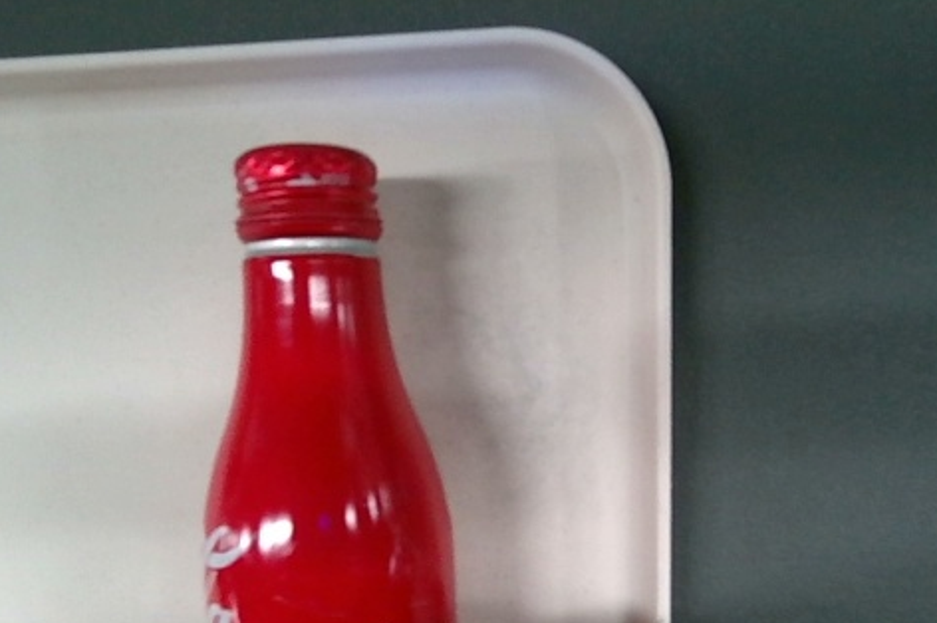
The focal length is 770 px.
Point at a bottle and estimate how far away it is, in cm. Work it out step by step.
Location: (328, 560)
Edge pixels: (207, 531), (449, 520)
Size in the image = sqrt((449 - 207)^2 + (531 - 520)^2) = 242 px
Actual size ≈ 4.7 cm
Depth = focal length * actual size / size in the image = 770 * 4.7 / 242 = 15.0 cm
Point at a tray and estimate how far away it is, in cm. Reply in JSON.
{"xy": [46, 249], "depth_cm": 18.5}
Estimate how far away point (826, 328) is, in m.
0.176
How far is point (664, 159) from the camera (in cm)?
16.6
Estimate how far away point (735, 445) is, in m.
0.181
